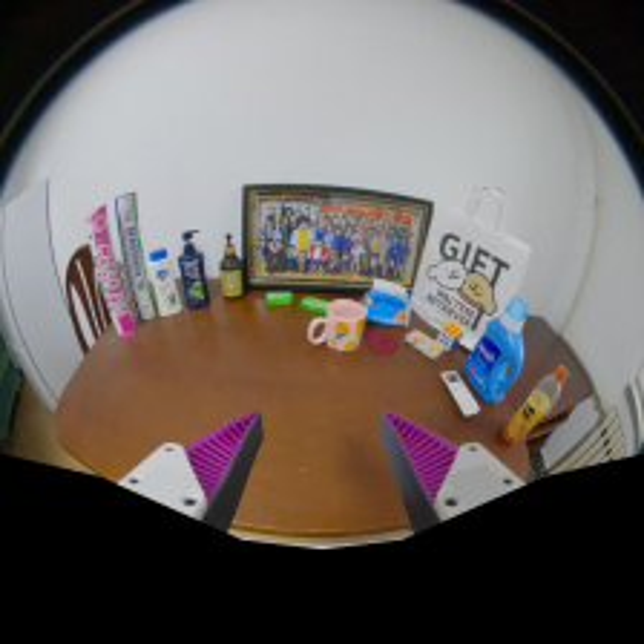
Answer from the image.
The distance from the surface at [380, 458] to the blue carton @ [389, 306] is 0.46 metres.
Going straight from the round wooden table @ [274, 403] to the small brown bottle @ [234, 271] covers 0.43 metres.
Behind the white remote @ [461, 392], at a greater camera distance, sits the small brown bottle @ [234, 271], by 0.20 metres.
The estimated depth of the blue carton @ [389, 306] from the camera is 0.73 metres.
Between the round wooden table @ [274, 403] and the pink mug @ [343, 326], the one lying at greater depth is the pink mug.
The range from the camera to the white tube @ [162, 286] is 0.62 metres.
